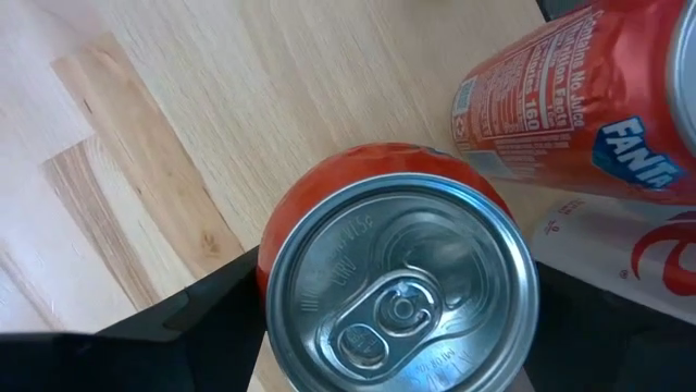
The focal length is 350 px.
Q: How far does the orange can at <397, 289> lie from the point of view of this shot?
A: About 7.8 cm
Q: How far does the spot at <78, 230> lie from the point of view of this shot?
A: About 22.8 cm
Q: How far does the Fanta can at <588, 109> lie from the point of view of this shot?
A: About 8.4 cm
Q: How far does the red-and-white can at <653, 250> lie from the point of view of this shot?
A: About 12.1 cm
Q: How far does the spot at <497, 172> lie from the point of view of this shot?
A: About 15.3 cm
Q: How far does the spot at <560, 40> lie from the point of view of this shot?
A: About 9.6 cm
